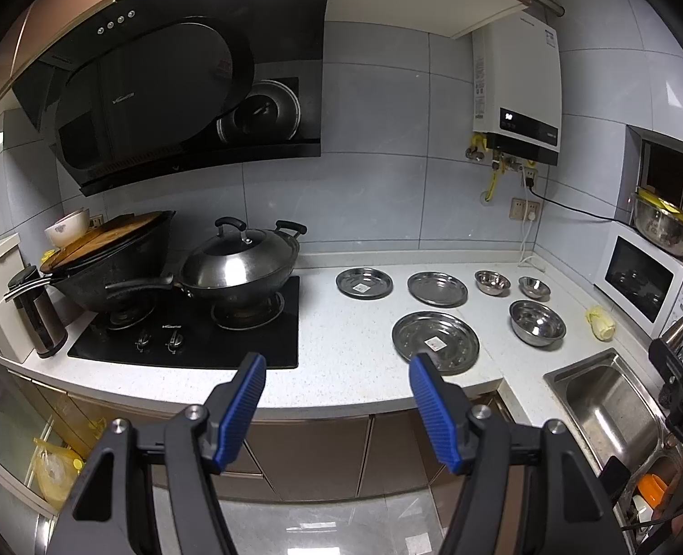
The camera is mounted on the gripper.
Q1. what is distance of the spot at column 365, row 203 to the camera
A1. Approximately 85.8 cm

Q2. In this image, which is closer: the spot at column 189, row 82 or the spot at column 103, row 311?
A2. The spot at column 189, row 82

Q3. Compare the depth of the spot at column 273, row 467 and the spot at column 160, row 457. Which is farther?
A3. The spot at column 273, row 467

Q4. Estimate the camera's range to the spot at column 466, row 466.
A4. Approximately 6.1 cm

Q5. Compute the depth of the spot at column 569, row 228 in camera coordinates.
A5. Approximately 78.6 cm

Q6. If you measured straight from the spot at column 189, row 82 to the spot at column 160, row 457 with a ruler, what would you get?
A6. Approximately 56.9 cm

